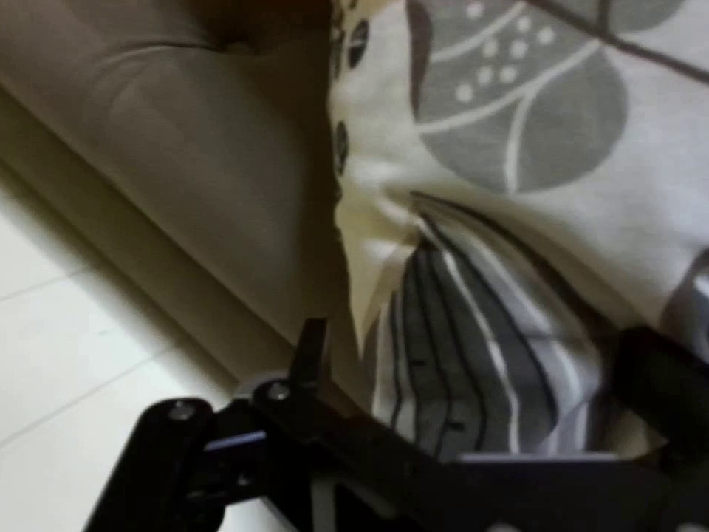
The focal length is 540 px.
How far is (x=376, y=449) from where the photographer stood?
3.52 inches

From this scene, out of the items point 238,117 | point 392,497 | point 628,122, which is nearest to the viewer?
point 392,497

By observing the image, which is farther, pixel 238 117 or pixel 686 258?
pixel 238 117

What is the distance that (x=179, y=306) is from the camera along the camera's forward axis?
1.165 ft

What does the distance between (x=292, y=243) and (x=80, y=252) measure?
193 mm

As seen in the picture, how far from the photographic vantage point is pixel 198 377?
362 millimetres

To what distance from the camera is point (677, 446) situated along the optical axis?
0.423ft

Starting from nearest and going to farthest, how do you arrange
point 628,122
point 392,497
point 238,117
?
point 392,497, point 628,122, point 238,117

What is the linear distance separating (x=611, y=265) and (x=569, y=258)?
1.0cm

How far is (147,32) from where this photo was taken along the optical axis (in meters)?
0.305

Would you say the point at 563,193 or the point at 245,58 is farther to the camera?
the point at 245,58

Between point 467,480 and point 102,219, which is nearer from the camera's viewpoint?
point 467,480

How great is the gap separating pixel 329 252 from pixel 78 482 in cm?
18.6

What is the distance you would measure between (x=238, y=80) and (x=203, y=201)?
0.237 ft

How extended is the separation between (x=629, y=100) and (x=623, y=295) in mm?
47

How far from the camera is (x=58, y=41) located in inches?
12.12

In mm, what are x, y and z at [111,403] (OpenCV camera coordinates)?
(-148, 84, 338)

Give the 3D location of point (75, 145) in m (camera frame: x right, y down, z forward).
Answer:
(-0.161, -0.070, 0.320)

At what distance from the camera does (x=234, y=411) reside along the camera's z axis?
0.117m

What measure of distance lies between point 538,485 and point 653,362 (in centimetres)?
6.8

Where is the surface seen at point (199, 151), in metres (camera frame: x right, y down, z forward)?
(-0.083, -0.062, 0.295)

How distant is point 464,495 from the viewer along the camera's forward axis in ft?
0.248

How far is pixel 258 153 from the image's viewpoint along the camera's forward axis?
0.966 feet
